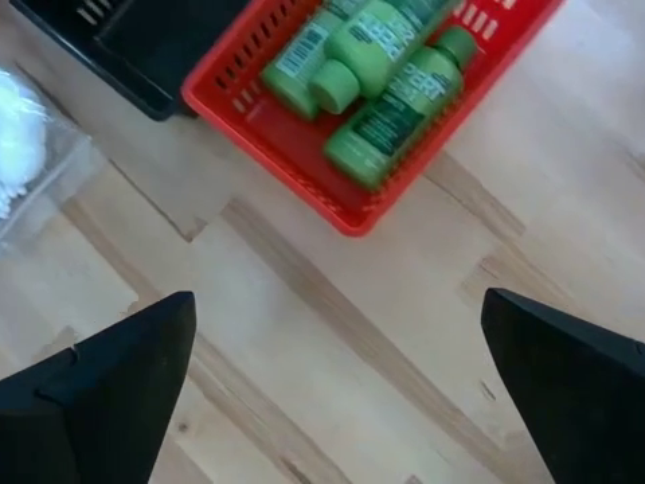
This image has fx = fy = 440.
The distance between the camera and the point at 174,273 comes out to 260 millimeters.
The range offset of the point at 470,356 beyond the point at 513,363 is 154 millimeters.
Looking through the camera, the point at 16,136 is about 241 millimeters away.
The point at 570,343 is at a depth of 79 millimeters.
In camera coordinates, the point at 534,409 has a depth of 90 millimeters.
